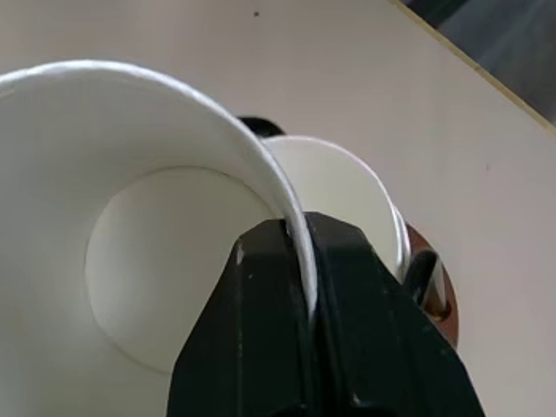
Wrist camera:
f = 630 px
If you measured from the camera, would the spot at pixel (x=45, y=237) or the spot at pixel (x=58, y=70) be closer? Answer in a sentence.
Pretty sure it's the spot at pixel (x=58, y=70).
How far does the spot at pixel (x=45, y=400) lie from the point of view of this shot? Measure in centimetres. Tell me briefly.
Somewhere near 12.1 centimeters.
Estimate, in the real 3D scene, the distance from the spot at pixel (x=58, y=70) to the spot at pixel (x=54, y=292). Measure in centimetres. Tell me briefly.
About 7.1 centimeters.
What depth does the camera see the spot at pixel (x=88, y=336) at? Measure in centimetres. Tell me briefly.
Looks like 14.3 centimeters.
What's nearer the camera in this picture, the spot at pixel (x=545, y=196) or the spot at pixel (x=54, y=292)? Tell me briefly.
the spot at pixel (x=54, y=292)
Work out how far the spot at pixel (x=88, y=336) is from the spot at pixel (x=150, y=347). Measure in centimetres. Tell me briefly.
~1.5 centimeters
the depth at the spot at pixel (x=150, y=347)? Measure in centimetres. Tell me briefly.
14.7 centimeters, roughly.
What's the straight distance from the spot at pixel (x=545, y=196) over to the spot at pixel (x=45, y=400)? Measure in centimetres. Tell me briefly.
Just about 22.9 centimeters.
